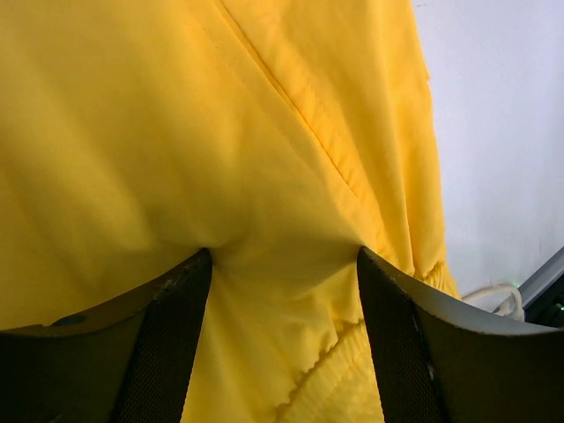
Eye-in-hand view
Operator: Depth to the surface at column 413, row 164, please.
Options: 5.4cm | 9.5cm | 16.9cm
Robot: 16.9cm
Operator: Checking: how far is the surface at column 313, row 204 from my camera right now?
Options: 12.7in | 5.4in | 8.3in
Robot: 5.4in
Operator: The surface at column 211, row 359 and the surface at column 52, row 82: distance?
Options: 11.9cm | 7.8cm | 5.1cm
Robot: 11.9cm
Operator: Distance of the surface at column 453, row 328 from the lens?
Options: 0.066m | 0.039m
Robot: 0.066m
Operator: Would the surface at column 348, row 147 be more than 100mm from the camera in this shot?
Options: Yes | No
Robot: Yes
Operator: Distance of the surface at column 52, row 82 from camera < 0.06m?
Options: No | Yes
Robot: No
